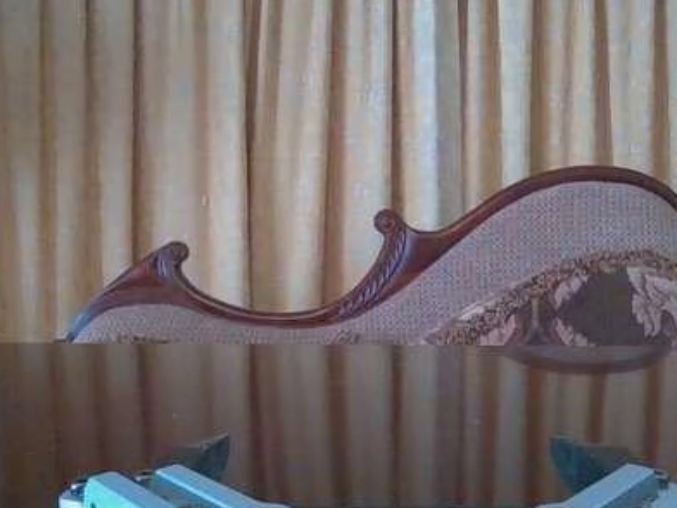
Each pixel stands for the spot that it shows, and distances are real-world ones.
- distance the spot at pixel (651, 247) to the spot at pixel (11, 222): 2.04 meters
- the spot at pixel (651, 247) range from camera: 1.60 meters
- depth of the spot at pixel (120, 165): 2.34 meters
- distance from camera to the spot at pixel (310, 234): 2.28 meters
